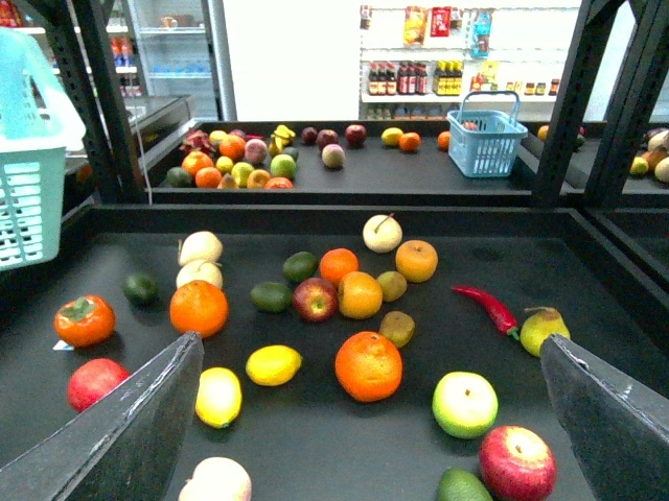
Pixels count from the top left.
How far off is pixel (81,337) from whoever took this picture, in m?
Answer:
0.680
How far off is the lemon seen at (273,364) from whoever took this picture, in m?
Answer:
0.618
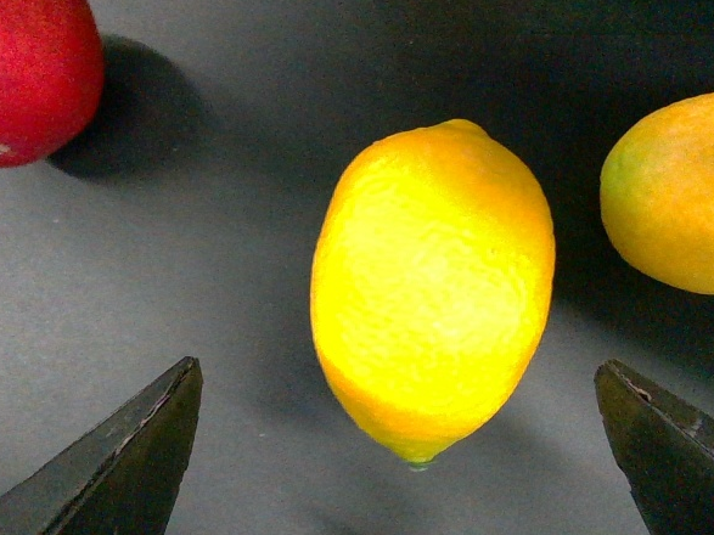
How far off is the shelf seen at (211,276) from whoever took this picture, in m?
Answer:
0.176
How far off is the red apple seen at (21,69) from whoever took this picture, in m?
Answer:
0.137
